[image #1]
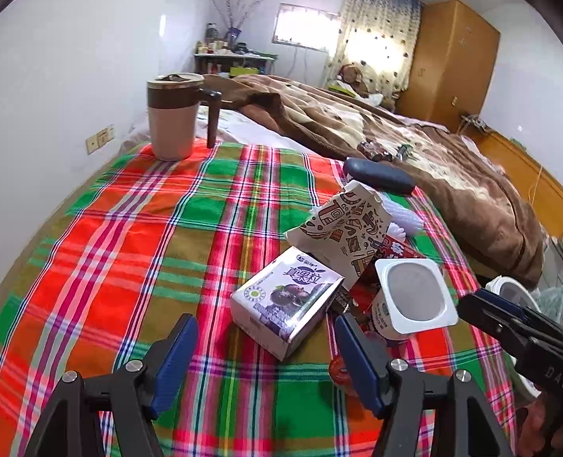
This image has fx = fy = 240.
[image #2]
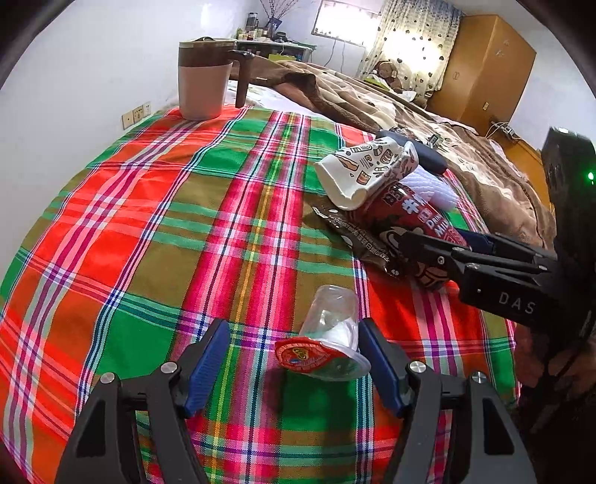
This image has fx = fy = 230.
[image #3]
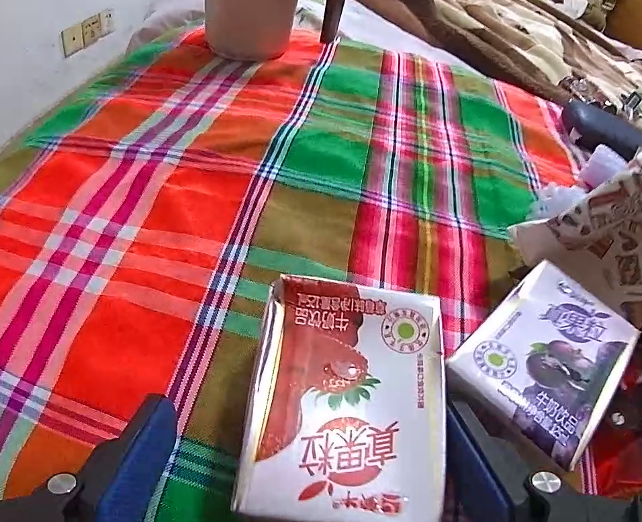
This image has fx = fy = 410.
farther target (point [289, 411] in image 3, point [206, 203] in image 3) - Point [206, 203] in image 3.
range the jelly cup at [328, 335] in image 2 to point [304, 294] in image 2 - 2.1 in.
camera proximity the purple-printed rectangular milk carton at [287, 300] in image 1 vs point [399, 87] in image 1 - The purple-printed rectangular milk carton at [287, 300] in image 1.
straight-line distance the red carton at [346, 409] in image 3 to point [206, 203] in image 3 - 4.7 in.
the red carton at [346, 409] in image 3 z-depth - 3.9 in.
